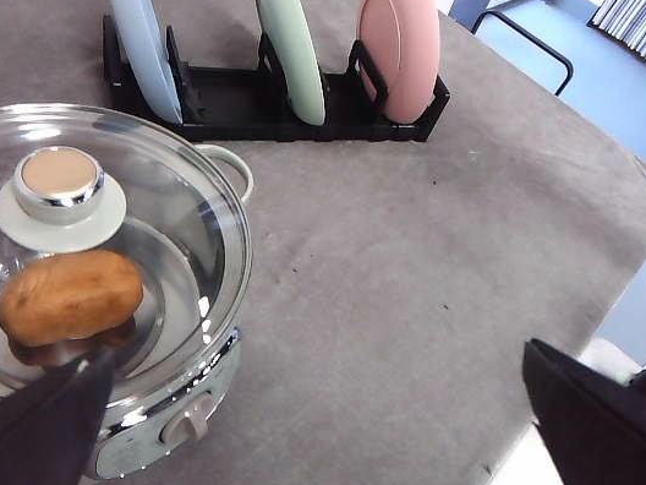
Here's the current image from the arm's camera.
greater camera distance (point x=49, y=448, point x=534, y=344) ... point x=534, y=344
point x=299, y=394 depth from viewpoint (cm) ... 49.0
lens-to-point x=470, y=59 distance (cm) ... 95.7
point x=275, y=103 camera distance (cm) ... 69.5
